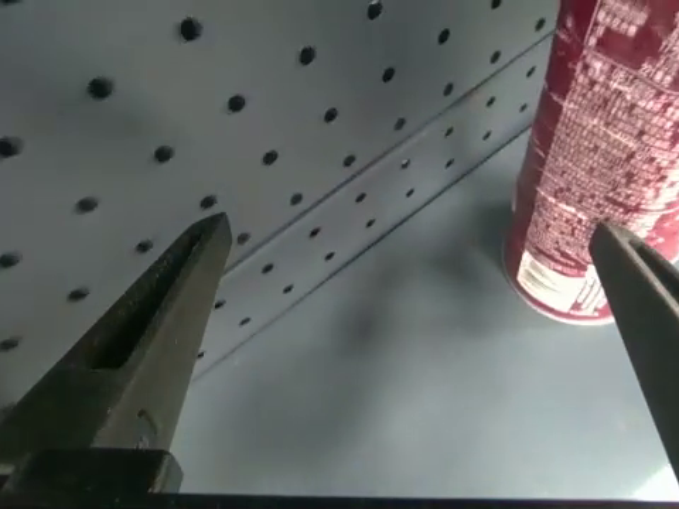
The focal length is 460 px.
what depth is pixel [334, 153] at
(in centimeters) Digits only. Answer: 17.8
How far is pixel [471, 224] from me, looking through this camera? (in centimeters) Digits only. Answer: 23.0
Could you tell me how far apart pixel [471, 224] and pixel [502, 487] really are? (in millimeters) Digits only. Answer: 119
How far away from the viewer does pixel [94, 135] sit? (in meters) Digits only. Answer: 0.124
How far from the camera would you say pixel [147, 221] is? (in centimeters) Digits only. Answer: 15.3
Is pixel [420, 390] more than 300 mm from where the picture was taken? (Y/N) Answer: N.
